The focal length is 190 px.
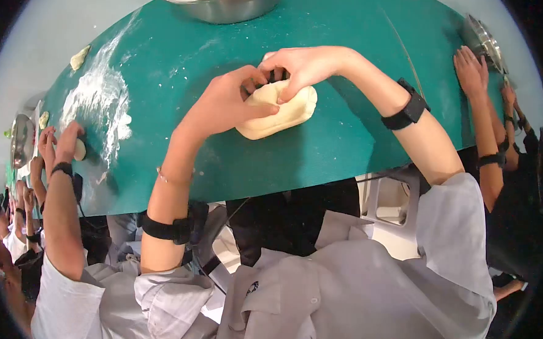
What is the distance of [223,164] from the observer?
30.2 centimetres

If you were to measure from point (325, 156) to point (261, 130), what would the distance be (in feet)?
0.403

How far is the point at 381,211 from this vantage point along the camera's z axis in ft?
3.072

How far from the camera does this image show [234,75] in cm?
22.6

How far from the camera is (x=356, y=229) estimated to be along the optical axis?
39.2 centimetres

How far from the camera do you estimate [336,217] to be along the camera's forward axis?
0.414m

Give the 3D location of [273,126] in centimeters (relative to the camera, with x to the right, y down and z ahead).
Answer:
(0.3, -5.8, 25.3)

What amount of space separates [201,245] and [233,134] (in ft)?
1.677

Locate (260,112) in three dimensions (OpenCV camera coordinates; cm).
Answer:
(-1.5, -7.6, 24.4)

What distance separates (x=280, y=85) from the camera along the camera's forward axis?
25.5cm

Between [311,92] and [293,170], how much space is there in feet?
0.421

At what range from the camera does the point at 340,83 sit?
0.305 meters

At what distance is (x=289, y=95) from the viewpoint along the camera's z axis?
0.791 feet

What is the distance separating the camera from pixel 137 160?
12.15 inches

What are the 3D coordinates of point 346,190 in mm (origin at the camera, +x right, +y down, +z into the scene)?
(202, 56, 477)
